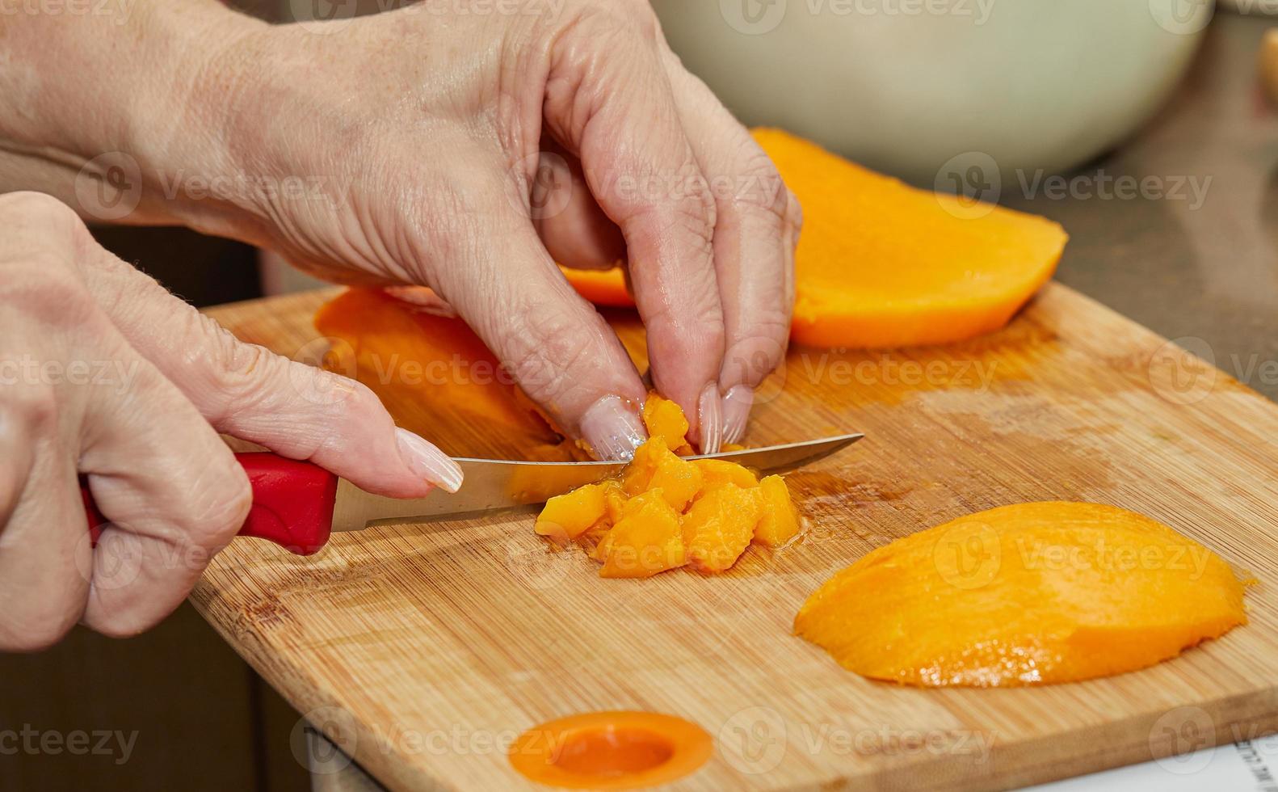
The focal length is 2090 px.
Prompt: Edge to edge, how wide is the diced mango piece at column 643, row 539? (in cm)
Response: 1.3cm

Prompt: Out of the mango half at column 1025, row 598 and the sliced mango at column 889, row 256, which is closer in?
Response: The mango half

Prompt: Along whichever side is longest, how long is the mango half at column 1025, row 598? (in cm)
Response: 7.8cm

